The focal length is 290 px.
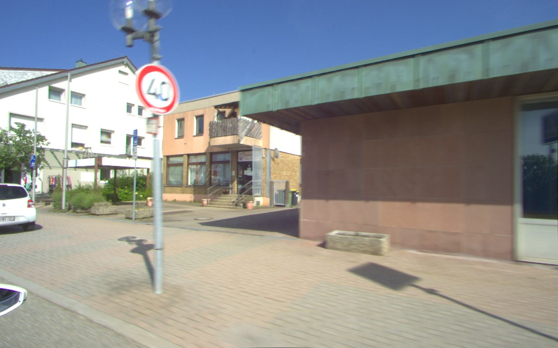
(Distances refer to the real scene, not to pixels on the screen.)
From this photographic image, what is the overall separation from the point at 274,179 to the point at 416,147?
1314cm

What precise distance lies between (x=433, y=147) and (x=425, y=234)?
5.52 ft

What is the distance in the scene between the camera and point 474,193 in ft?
17.5

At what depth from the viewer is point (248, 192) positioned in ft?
62.9

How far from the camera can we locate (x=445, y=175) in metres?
5.59

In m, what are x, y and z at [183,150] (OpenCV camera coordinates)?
(-7.50, -2.14, 22.36)

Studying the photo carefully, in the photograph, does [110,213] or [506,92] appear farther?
[110,213]

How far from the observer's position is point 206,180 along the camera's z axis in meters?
21.0

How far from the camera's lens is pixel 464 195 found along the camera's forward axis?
5.43 m

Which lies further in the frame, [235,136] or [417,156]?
[235,136]

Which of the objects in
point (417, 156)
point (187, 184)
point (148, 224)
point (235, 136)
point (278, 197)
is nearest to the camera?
point (417, 156)

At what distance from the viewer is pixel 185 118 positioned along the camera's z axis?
22.2 meters

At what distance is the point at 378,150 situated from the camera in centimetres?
628

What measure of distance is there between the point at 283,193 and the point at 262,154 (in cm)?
279

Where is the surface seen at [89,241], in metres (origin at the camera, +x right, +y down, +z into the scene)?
(-4.84, 1.53, 7.25)

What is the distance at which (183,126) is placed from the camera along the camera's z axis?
25.1 meters

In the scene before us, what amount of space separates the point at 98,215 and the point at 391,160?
41.6 ft

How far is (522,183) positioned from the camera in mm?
4996

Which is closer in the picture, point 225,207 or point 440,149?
point 440,149

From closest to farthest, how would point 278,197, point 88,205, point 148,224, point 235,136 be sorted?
point 148,224 → point 88,205 → point 235,136 → point 278,197

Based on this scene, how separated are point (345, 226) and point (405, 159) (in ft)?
6.36

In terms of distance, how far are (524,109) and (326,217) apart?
429 centimetres

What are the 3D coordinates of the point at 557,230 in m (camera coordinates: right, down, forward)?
(4.65, 0.82, 4.76)
